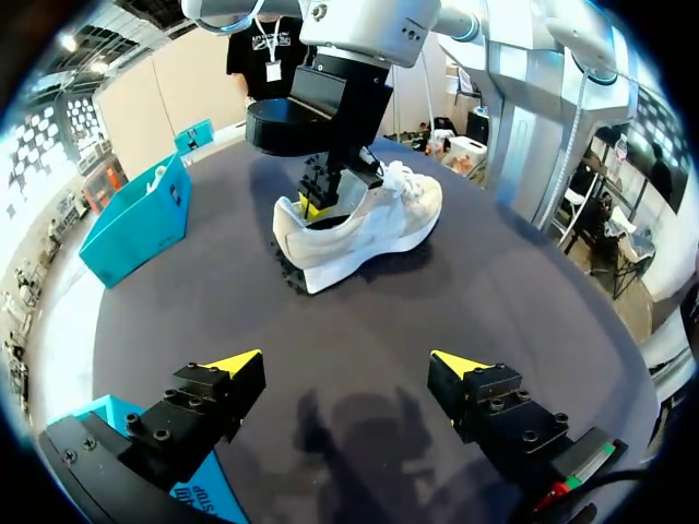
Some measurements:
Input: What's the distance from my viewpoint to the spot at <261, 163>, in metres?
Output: around 0.636 m
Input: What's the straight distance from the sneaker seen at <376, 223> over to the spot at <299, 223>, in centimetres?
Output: around 9.5 cm
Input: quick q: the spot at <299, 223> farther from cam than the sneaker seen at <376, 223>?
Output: no
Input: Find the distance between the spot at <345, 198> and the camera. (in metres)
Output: around 0.284 m
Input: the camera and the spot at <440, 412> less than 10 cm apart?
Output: no
